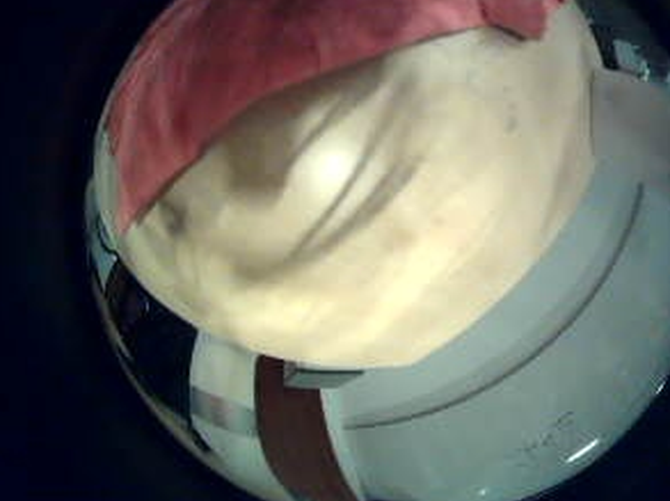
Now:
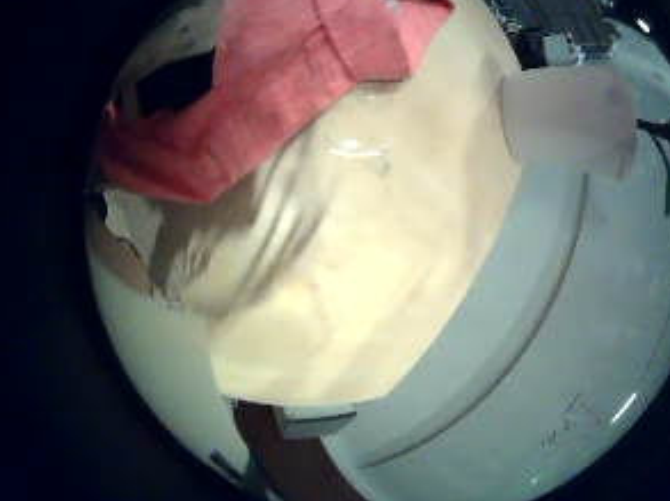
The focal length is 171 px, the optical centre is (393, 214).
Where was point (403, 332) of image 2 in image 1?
[458, 305]
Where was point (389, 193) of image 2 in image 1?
[506, 150]
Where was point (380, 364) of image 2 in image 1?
[423, 333]
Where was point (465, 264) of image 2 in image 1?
[532, 248]
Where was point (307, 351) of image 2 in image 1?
[366, 309]
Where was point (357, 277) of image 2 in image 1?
[450, 237]
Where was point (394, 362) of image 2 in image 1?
[435, 333]
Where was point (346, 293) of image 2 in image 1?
[432, 252]
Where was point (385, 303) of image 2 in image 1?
[460, 270]
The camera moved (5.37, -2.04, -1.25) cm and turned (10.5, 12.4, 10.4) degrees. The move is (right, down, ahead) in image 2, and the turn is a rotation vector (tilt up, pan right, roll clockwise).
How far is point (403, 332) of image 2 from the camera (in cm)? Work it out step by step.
In image 1: (458, 305)
Lens distortion: too large to triangulate
Depth by eye ≈ 21.1 cm
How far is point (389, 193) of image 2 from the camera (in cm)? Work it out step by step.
In image 1: (506, 150)
Lens distortion: too large to triangulate
Depth by eye ≈ 14.6 cm
